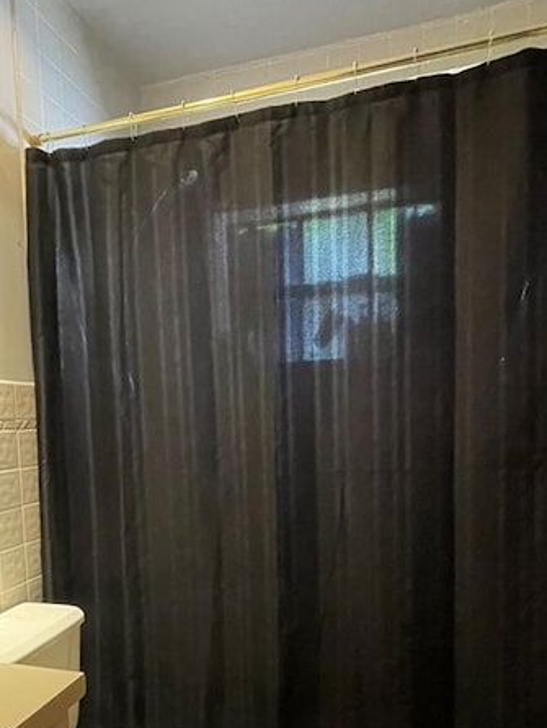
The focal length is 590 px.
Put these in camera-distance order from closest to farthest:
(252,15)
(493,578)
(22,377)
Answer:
(493,578) → (22,377) → (252,15)

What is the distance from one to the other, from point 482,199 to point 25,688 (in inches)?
52.7

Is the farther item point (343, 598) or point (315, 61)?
point (315, 61)

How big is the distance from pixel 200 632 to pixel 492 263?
1188 millimetres

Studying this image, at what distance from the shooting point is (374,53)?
2.22 meters

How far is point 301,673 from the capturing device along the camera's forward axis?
1.47m

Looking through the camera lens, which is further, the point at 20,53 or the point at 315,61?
the point at 315,61

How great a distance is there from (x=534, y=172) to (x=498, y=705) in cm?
122

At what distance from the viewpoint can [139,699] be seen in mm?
1558

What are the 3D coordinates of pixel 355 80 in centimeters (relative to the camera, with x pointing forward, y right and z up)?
(214, 25, 88)

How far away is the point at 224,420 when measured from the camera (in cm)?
155

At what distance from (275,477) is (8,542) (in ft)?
2.39

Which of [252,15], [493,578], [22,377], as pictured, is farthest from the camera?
[252,15]

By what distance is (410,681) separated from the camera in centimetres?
139

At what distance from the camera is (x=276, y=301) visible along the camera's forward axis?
1.54 m

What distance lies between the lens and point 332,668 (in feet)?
4.72

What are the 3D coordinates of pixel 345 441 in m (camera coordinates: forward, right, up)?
(1.47, 0.18, -0.21)

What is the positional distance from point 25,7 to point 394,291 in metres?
1.28

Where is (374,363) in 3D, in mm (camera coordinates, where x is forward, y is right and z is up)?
(1474, 242, -14)

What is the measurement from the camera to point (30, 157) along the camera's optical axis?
1732mm

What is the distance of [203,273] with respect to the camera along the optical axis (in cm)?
162

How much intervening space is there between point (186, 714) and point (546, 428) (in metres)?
1.22

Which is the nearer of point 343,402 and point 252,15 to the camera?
point 343,402
